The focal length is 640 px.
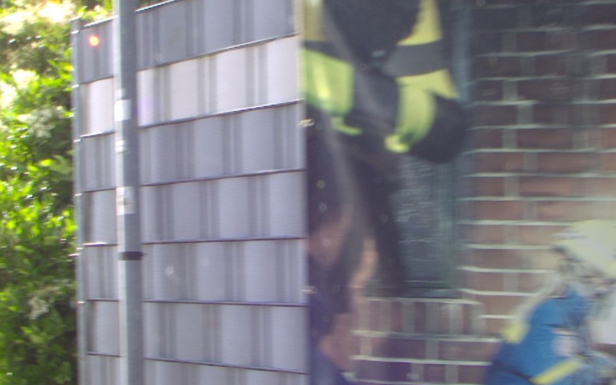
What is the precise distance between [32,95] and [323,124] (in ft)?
5.93

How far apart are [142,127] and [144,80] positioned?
17 centimetres

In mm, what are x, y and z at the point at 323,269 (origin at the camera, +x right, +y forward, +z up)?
(45, 1873, -219)

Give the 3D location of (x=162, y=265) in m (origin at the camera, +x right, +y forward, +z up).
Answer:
(-0.52, 2.22, -0.25)

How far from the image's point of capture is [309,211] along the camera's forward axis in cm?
194

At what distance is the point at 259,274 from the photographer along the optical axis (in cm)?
202

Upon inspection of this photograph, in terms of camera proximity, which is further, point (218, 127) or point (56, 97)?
point (56, 97)

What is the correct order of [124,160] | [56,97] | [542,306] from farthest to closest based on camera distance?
1. [56,97]
2. [124,160]
3. [542,306]

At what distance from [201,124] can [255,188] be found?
298 mm

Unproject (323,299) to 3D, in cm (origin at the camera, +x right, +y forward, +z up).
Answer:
(5, 187, -30)

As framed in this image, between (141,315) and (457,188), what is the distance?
111 centimetres

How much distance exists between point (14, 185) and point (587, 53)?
2.72m

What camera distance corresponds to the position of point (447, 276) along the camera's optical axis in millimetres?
1629

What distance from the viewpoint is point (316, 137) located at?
6.36 ft

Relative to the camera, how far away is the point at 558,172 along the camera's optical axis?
1.57 meters

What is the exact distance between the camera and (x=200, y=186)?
215cm

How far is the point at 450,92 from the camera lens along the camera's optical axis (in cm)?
180

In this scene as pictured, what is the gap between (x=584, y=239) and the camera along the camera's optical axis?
1523mm

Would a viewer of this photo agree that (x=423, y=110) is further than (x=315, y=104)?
No

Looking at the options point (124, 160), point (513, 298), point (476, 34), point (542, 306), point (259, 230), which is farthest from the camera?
point (124, 160)

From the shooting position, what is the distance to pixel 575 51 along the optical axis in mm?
1529

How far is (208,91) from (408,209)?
2.73 feet

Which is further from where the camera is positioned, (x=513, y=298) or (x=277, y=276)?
(x=277, y=276)
